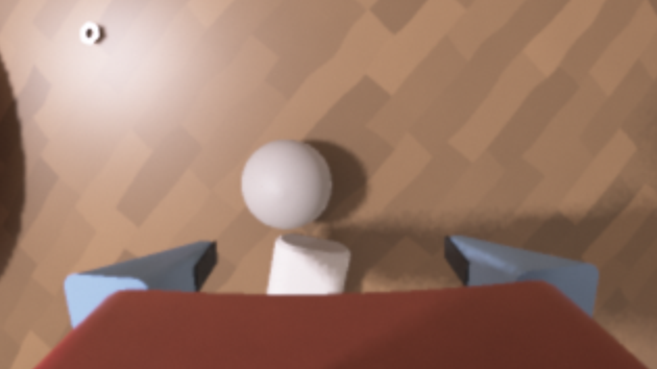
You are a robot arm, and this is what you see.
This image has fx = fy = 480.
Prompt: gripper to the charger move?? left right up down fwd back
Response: Left: 10 millimeters, down: 22 millimeters and forward: 42 millimeters.

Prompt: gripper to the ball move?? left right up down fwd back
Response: Left: 17 millimeters, up: 20 millimeters and forward: 24 millimeters.

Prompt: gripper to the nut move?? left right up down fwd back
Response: Left: 126 millimeters, up: 89 millimeters and forward: 62 millimeters.

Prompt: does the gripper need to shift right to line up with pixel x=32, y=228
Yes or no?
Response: No.

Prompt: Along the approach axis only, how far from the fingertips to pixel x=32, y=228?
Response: 68 millimeters.

